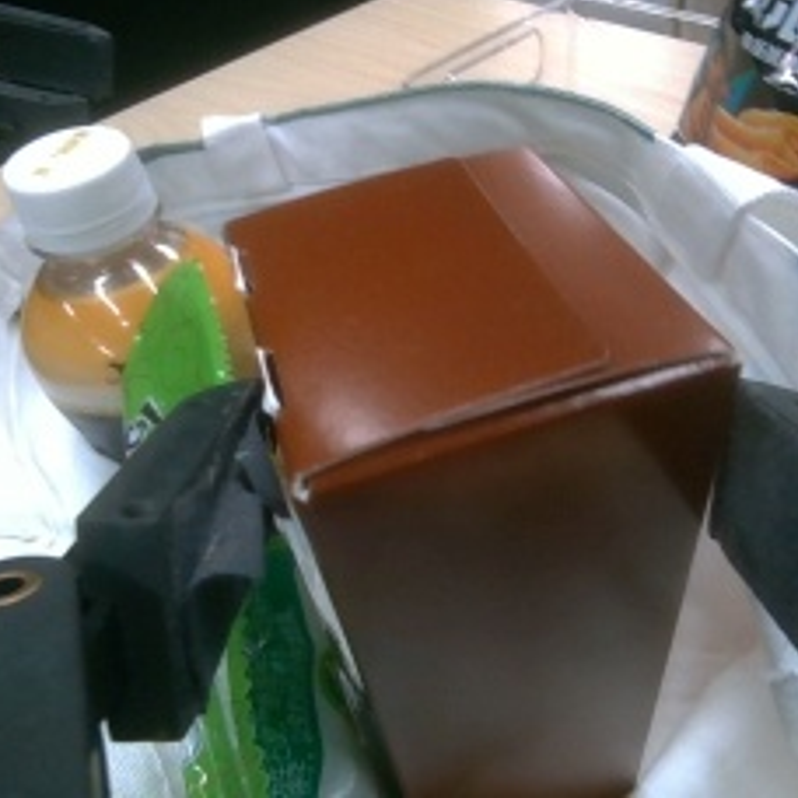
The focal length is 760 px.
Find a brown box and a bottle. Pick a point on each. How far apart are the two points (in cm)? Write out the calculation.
Brown box: at (502, 376), depth ≈ 7.9 cm
Bottle: at (82, 194), depth ≈ 16.5 cm
Gap in the image plane ≈ 9.1 cm
Depth gap = 16.5 − 7.9 = 8.6 cm
Straight-line distance = √(gap in the image plane² + depth gap²) = √(9.1² + 8.6²) = 12.5 cm
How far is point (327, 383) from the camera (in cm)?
8.2
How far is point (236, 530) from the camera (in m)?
0.08
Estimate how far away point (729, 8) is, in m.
0.33
